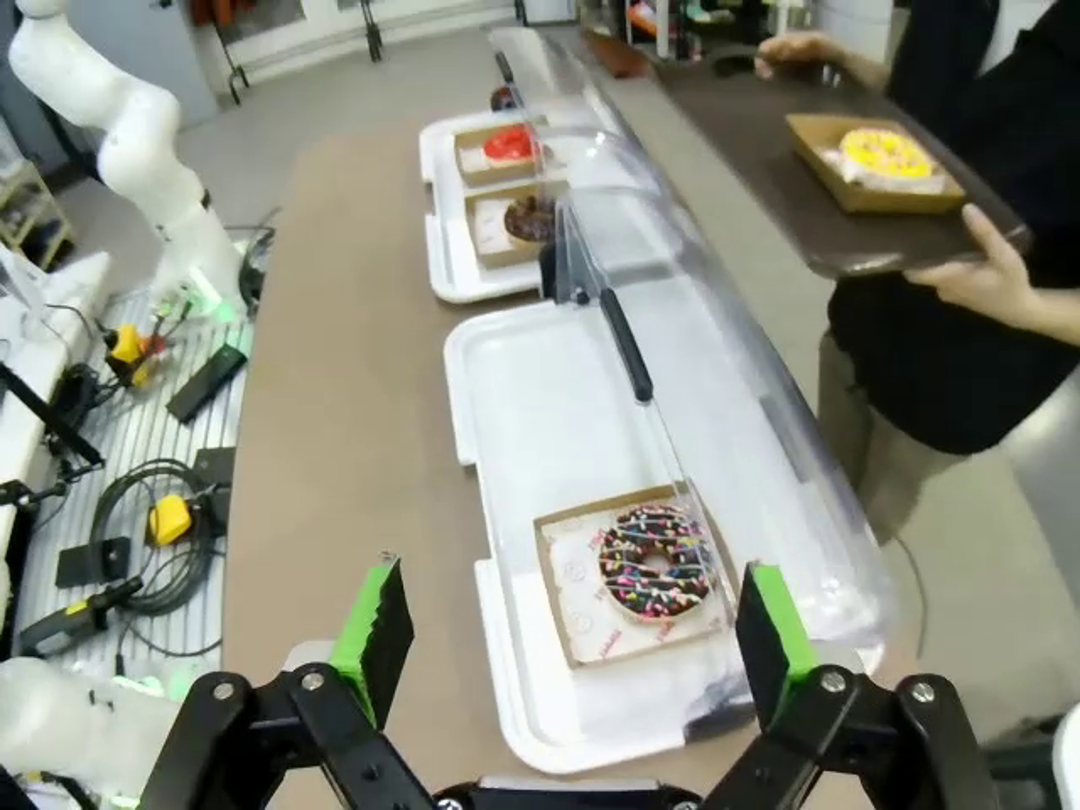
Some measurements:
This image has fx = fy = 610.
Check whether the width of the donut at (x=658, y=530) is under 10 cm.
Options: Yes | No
Yes
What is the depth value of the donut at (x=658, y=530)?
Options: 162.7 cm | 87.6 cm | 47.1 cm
47.1 cm
